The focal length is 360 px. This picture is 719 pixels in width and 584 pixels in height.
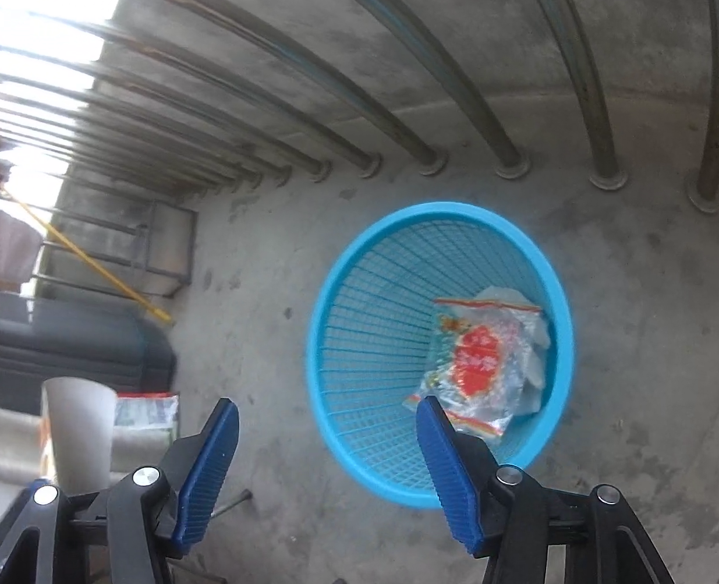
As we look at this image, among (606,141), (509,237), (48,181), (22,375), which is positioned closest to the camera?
(509,237)

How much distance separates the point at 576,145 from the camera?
0.394 m

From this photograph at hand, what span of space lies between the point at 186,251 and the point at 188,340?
32.2cm

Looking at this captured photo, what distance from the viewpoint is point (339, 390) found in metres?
0.335

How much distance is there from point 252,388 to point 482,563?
23.35 inches

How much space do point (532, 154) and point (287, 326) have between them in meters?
0.549

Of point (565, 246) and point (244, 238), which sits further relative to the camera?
point (244, 238)

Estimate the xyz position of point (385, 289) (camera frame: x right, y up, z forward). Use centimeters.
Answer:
(2.6, 0.3, 37.0)

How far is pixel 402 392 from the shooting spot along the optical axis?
387 millimetres

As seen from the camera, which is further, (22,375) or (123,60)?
(22,375)

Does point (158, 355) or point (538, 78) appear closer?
point (538, 78)

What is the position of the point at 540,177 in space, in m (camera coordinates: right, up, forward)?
(0.247, 0.157, 0.426)

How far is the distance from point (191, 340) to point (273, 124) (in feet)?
2.342

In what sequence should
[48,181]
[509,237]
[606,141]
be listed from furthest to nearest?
[48,181] → [606,141] → [509,237]

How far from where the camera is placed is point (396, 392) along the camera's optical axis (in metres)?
0.381

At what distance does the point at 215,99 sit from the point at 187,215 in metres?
0.714

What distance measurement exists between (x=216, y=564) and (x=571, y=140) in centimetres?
122.2

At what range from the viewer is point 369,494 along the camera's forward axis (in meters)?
0.498

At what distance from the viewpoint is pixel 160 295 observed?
120.4 centimetres

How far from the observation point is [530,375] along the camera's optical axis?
12.45 inches

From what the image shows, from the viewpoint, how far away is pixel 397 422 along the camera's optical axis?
350 mm

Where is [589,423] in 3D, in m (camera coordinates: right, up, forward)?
(0.271, -0.144, 0.333)

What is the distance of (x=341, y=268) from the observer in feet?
1.094
